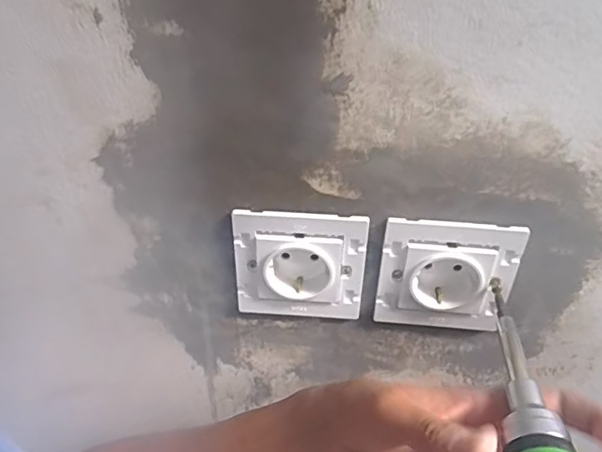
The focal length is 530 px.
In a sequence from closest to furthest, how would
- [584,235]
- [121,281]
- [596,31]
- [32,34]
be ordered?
[596,31] → [32,34] → [584,235] → [121,281]

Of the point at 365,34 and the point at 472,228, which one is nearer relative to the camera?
the point at 365,34

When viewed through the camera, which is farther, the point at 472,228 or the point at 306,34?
the point at 472,228

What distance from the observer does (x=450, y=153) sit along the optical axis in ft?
0.963

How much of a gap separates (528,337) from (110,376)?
32.3 cm

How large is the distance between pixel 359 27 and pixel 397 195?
9.6 centimetres

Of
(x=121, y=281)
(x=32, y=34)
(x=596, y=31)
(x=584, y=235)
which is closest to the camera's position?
(x=596, y=31)

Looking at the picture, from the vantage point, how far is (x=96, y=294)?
371mm

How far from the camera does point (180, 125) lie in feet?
0.977

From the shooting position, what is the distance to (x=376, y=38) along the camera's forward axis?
0.264 metres

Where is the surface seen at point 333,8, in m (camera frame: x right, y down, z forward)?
(0.015, -0.102, 0.257)

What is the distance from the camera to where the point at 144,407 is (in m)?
0.444

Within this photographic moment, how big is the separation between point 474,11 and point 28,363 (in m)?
0.403

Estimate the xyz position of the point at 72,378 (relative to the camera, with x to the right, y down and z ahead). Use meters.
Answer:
(-0.188, 0.125, 0.428)

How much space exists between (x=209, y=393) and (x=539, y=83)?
0.324 m

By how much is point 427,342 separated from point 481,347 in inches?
1.51

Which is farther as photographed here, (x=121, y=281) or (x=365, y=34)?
(x=121, y=281)

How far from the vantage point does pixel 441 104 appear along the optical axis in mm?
279

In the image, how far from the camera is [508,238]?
31.6cm

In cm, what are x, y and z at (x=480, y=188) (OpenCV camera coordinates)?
(10.2, -2.1, 30.3)

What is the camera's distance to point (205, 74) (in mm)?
281

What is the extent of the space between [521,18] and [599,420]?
0.629 feet

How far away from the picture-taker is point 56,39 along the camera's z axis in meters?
0.279
